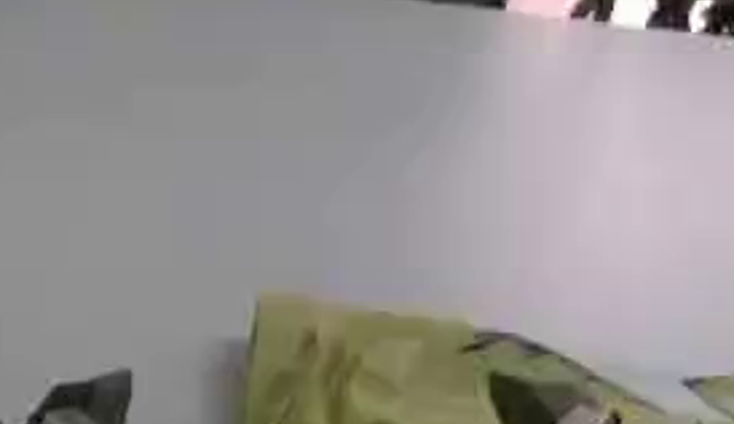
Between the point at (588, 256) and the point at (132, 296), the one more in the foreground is the point at (132, 296).
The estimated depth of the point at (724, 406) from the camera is 30.7 centimeters.
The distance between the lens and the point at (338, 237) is 36.5 centimeters.
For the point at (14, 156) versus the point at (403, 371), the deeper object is the point at (14, 156).
